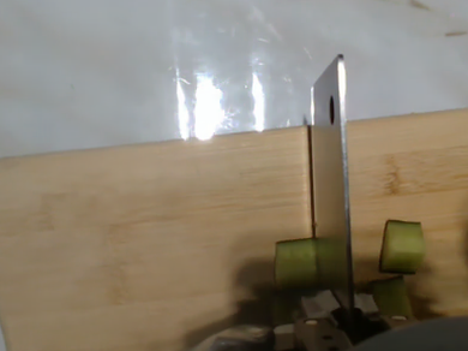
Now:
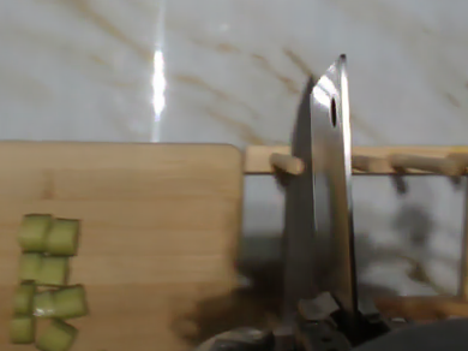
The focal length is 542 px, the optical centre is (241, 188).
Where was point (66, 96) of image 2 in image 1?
[387, 58]
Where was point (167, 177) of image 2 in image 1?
out of view
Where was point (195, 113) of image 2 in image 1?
out of view
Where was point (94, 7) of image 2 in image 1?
out of view
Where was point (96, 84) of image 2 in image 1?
[424, 37]
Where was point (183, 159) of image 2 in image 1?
out of view
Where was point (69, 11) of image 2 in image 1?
out of view
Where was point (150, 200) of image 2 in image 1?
out of view
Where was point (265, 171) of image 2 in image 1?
out of view
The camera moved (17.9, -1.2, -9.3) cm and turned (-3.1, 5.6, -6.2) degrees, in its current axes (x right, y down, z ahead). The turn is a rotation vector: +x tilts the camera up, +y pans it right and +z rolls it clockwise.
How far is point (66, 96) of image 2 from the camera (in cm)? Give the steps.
Match in image 1: (387, 58)
Lens distortion: small
With the camera's turn undone = (387, 58) rotated by (3.1, -5.6, 6.2) degrees = (348, 44)
Shift in x = 348 - 66 = 282 px
Pixels from centre = 348 - 241 = 107 px
Depth = (focal length · move right - pixels from centre · move ahead) / shift = (542 · 17.9 - 107 · (-9.3)) / 282 = (9701.8 - (-995.1)) / 282 = 10696.9 / 282 = 37.9 cm
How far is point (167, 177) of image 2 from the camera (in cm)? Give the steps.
Match in image 1: out of view, so can't triangulate
Estimated depth ≈ 37.3 cm
